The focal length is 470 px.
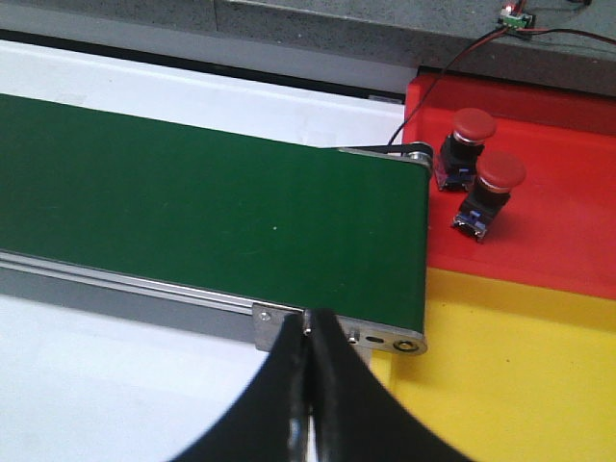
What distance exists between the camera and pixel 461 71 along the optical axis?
510 mm

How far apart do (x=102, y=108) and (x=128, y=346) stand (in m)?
0.281

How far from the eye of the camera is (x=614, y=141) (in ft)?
1.689

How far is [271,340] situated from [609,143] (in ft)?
1.395

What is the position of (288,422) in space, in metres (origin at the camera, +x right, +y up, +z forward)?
(-0.002, -0.030, 0.070)

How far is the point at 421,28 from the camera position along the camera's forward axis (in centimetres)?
46.7

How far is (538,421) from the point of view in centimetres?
33.2

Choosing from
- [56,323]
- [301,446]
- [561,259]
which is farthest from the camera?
[561,259]

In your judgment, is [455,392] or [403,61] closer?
[455,392]

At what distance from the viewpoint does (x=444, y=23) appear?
0.474 m

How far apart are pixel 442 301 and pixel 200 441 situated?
34.7 cm

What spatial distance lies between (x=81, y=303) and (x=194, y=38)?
0.321 metres

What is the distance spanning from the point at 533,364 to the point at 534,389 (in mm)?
19

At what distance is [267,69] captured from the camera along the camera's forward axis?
1.822ft

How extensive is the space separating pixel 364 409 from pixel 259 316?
0.810ft

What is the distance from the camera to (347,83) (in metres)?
0.550

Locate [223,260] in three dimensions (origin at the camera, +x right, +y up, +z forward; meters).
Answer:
(-0.055, -0.028, 0.324)

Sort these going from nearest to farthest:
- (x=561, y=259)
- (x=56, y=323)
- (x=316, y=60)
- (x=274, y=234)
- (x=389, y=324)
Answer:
(x=389, y=324) → (x=274, y=234) → (x=56, y=323) → (x=561, y=259) → (x=316, y=60)

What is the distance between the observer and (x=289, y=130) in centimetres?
50.8

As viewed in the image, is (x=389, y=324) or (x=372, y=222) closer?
(x=389, y=324)

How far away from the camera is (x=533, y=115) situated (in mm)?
521

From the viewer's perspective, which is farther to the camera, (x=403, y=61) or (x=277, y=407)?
(x=403, y=61)

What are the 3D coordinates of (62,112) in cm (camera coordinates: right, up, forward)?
(-20.5, 9.1, 40.4)
